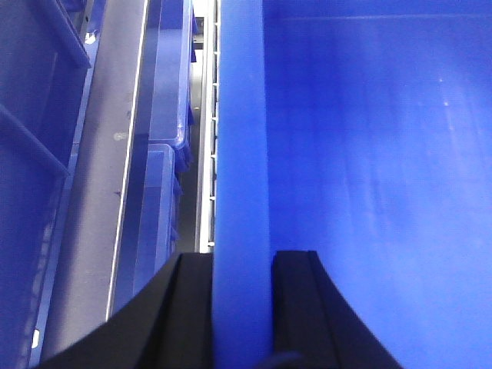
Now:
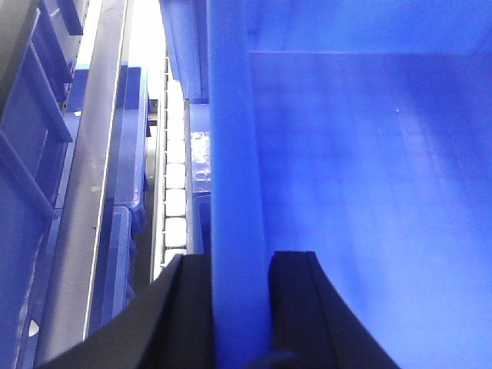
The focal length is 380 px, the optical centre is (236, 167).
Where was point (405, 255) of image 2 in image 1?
out of view
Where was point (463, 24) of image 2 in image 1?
out of view
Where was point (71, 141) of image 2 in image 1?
[90, 66]
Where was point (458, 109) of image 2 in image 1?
out of view
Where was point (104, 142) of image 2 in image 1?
[131, 72]
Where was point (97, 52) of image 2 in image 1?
out of view
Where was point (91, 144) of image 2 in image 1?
[114, 75]
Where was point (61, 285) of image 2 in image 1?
[75, 267]
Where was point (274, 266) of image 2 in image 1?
on the gripper
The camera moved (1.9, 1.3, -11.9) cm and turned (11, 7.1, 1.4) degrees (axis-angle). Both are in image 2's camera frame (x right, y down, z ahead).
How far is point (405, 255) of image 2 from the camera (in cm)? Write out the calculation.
Same point in image 1: out of view, so can't triangulate
Depth by eye ≈ 27.2 cm
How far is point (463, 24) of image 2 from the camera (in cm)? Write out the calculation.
Same point in image 1: out of view, so can't triangulate
Depth by eye ≈ 31.8 cm
